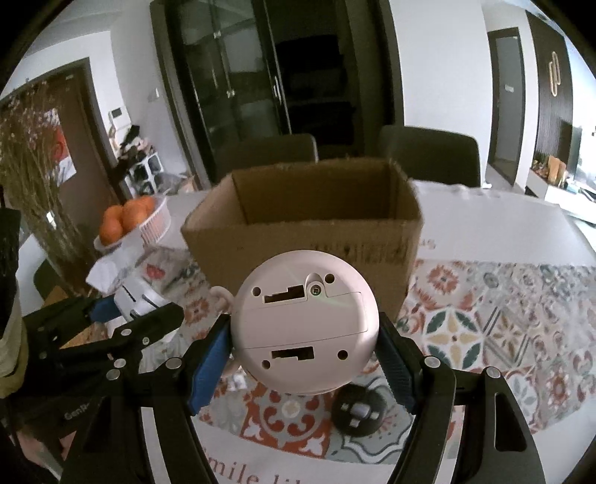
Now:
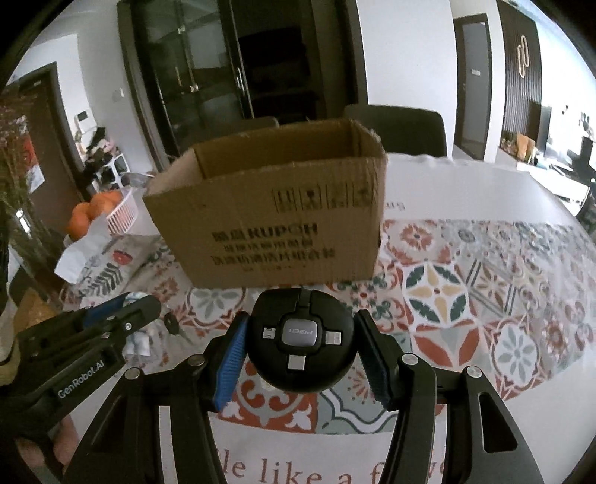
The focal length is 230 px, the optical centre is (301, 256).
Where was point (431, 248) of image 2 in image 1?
[455, 293]
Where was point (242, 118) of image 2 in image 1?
[278, 126]
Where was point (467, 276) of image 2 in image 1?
[485, 325]
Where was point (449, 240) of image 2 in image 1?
[474, 285]
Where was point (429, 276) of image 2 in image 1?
[449, 323]
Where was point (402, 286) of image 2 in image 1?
[423, 331]
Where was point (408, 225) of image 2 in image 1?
[436, 267]
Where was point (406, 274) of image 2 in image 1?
[428, 320]
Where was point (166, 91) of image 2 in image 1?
[202, 95]
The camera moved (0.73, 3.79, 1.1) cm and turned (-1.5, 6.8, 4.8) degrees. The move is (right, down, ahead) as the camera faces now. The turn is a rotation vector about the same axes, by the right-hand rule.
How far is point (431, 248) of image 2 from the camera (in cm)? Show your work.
Match in image 1: (455, 293)
Lens distortion: too large to triangulate
Depth ~ 28.3 cm
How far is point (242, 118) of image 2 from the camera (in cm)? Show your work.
Match in image 1: (278, 126)
Lens distortion: too large to triangulate
Depth ~ 129.4 cm
